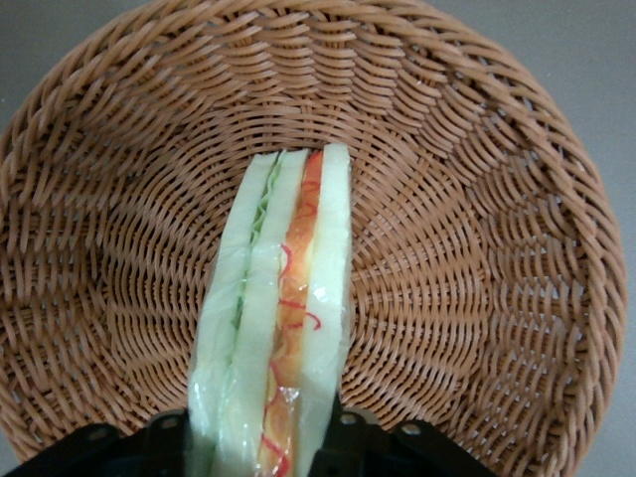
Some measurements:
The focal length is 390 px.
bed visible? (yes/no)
No
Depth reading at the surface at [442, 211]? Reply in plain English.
The surface at [442, 211] sits about 7.8 in away.
